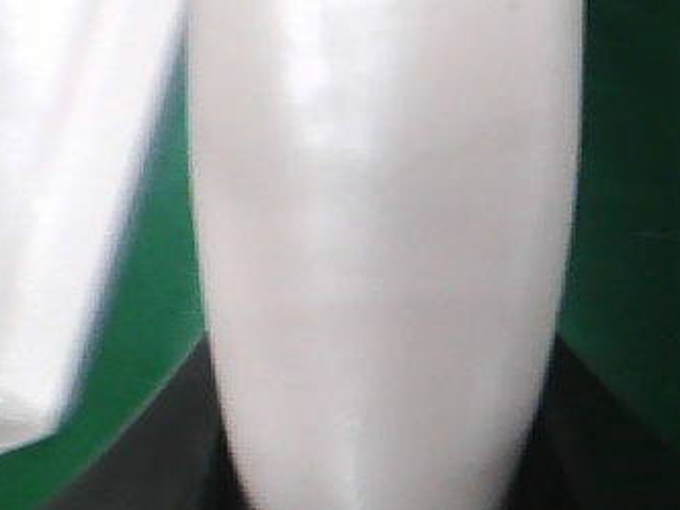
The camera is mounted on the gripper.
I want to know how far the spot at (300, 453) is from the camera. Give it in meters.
0.090 m
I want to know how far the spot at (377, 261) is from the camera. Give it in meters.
0.086 m
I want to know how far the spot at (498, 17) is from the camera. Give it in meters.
0.083 m
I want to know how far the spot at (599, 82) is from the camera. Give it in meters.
0.263 m
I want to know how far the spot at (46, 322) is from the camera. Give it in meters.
0.287 m
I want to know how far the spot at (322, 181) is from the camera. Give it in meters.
0.085 m
